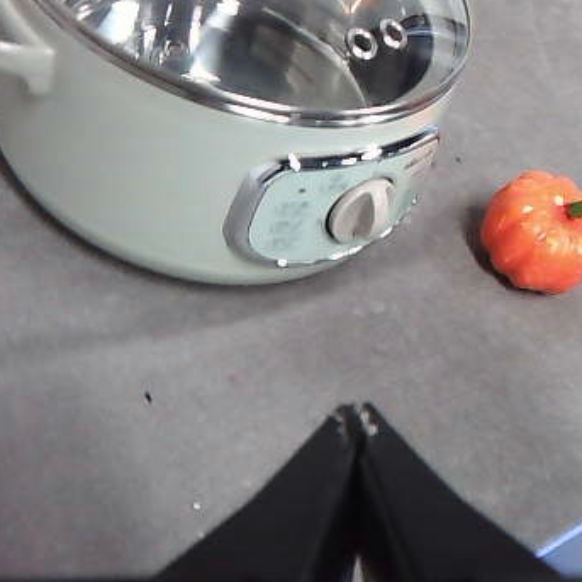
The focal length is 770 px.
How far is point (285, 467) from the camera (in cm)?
10.5
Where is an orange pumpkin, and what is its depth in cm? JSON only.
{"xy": [543, 235], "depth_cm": 47.5}
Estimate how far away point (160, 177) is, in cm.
34.8
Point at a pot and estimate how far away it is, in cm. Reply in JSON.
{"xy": [126, 51], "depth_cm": 31.2}
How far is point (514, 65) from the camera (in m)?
0.677
